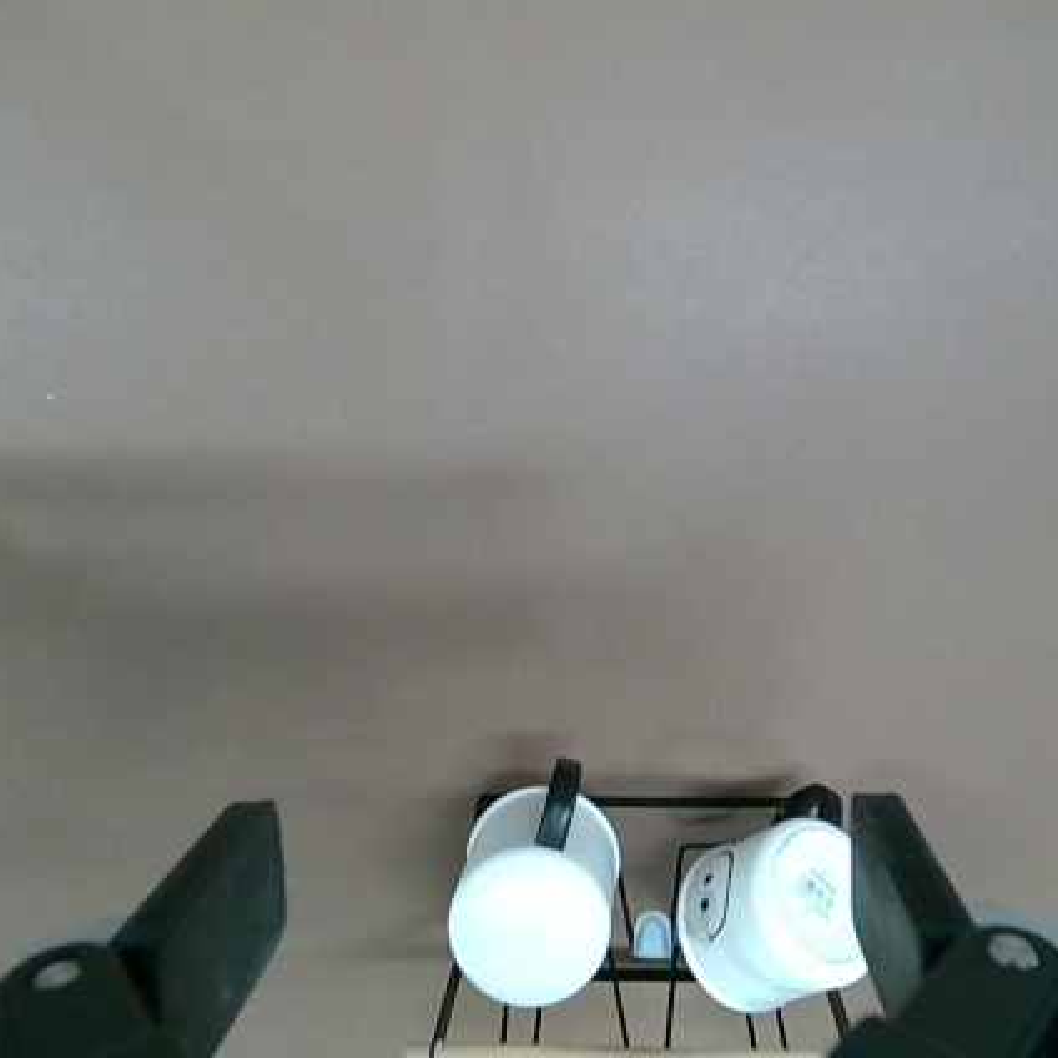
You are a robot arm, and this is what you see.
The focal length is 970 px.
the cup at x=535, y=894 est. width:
3 inches
